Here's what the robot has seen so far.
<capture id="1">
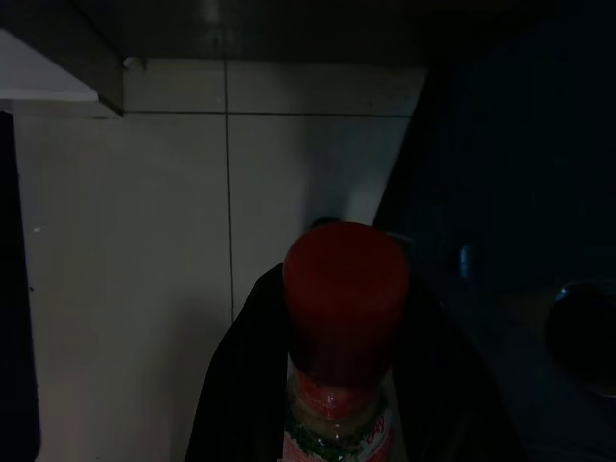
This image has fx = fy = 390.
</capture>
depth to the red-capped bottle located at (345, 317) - 73 mm
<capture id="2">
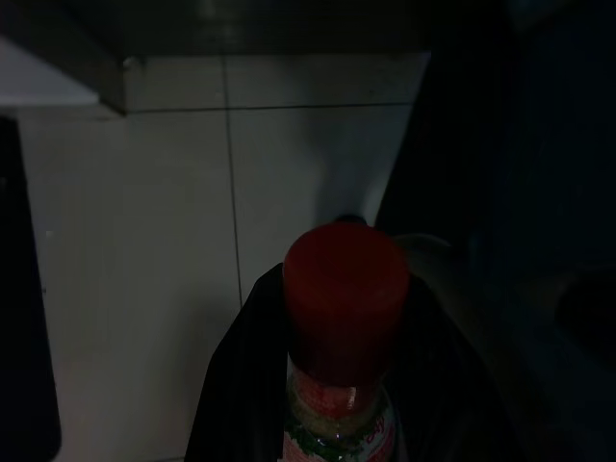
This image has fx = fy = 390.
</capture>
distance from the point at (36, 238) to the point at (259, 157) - 379 mm
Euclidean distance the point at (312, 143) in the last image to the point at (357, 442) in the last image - 583 mm
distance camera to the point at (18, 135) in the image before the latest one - 582 mm
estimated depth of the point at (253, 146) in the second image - 633 mm
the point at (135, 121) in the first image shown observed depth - 608 mm
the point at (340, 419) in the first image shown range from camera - 98 mm
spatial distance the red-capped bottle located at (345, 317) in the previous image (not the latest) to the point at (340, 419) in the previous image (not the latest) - 40 mm
